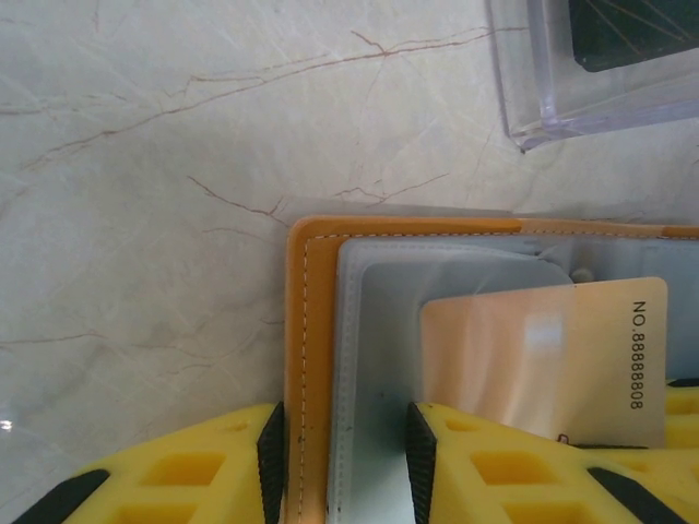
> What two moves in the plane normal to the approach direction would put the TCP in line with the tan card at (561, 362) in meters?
right 0.050 / up 0.008
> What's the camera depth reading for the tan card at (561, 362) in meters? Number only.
0.099
